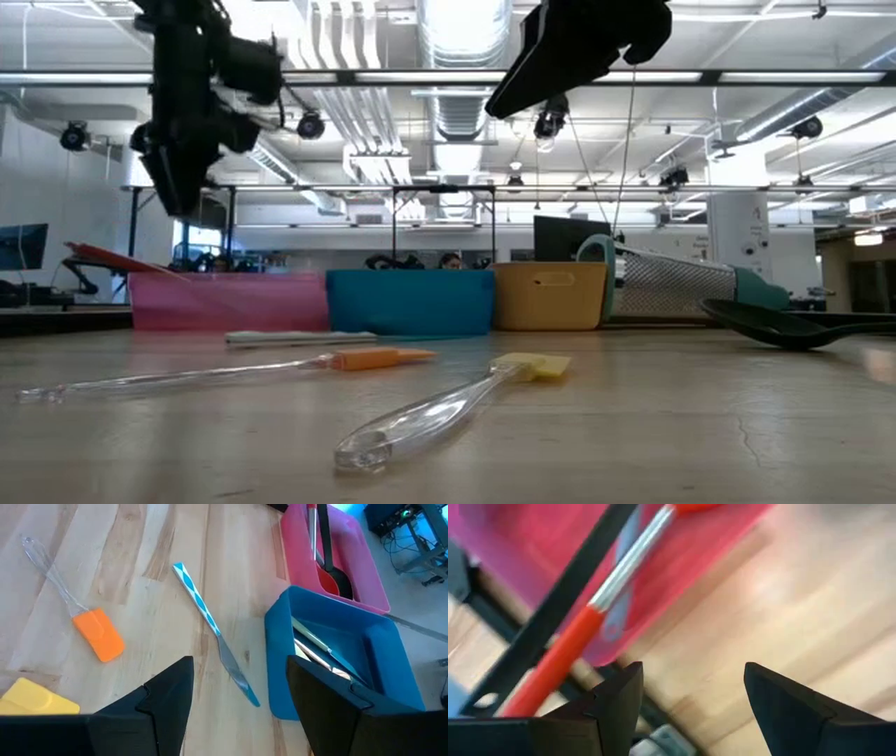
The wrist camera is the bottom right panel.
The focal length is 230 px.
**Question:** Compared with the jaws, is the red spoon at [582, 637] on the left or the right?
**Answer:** left

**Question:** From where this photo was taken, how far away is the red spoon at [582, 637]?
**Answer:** 17.1 cm

